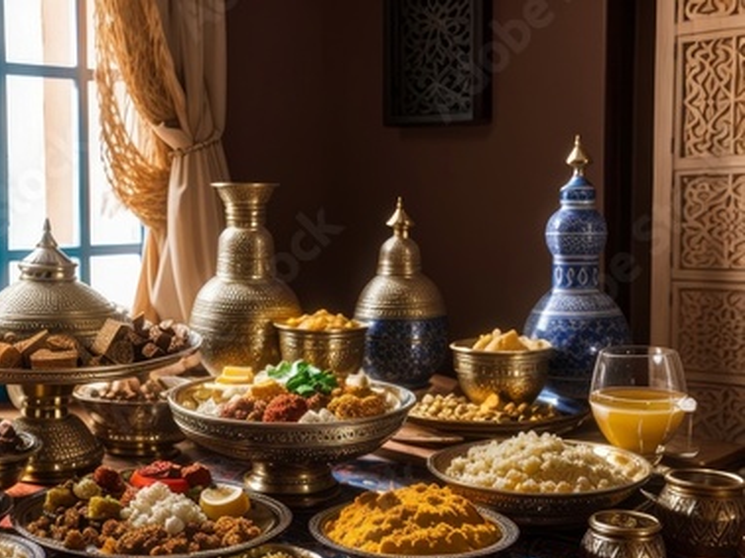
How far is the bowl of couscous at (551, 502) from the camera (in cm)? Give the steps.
Opposite edges: (427, 459), (642, 486)
Physical span ≈ 33.9 cm
Span in the image = sqrt((642 - 427)^2 + (486 - 459)^2) = 217 px
Focal length ≈ 1240 px
Distance = focal length * physical span / span in the image = 1240 * 33.9 / 217 = 193.7 cm
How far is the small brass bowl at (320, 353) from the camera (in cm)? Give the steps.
Opposite edges: (279, 349), (364, 351)
Physical span ≈ 18.1 cm
Span in the image = sqrt((364 - 279)^2 + (351 - 349)^2) = 85 px
Distance = focal length * physical span / span in the image = 1240 * 18.1 / 85 = 264.0 cm
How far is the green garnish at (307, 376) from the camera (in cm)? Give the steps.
Opposite edges: (269, 367), (331, 393)
Physical span ≈ 12.0 cm
Span in the image = sqrt((331 - 269)^2 + (393 - 367)^2) = 67 px
Distance = focal length * physical span / span in the image = 1240 * 12.0 / 67 = 222.1 cm
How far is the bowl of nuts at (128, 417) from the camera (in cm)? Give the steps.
Opposite edges: (72, 393), (183, 438)
Physical span ≈ 23.3 cm
Span in the image = sqrt((183 - 72)^2 + (438 - 393)^2) = 120 px
Distance = focal length * physical span / span in the image = 1240 * 23.3 / 120 = 240.8 cm
